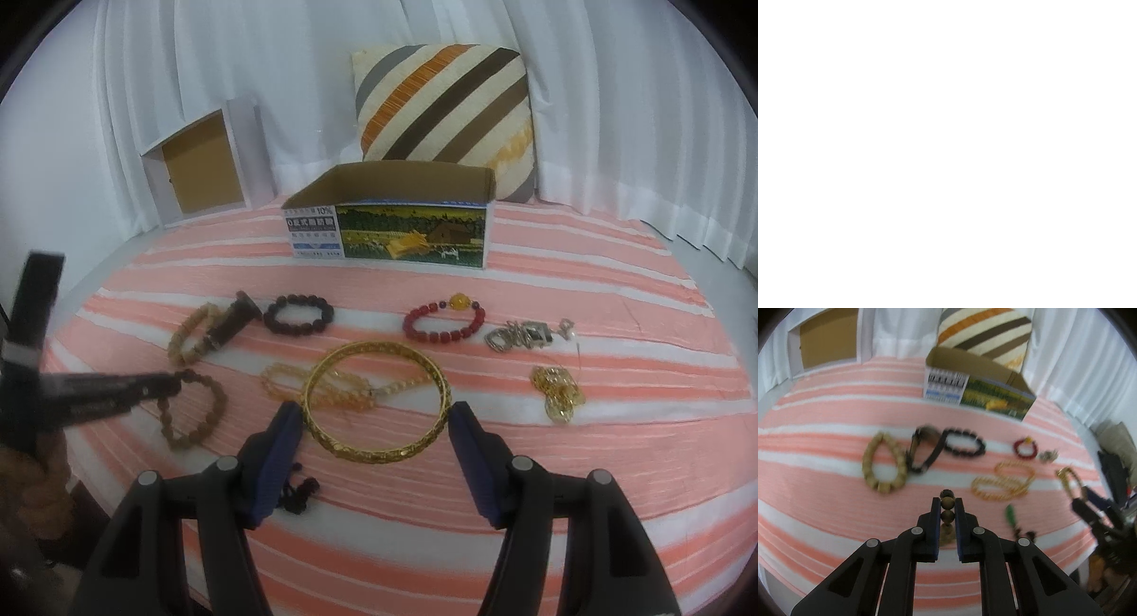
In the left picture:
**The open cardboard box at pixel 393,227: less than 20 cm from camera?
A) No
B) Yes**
A) No

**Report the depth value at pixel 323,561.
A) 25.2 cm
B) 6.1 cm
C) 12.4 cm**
C) 12.4 cm

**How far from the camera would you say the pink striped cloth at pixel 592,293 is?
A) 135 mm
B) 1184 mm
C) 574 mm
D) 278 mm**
D) 278 mm

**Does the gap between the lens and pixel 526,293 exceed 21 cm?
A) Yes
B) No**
A) Yes

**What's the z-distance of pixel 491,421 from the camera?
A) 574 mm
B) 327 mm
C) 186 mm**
C) 186 mm

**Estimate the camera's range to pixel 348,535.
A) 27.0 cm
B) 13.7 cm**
B) 13.7 cm

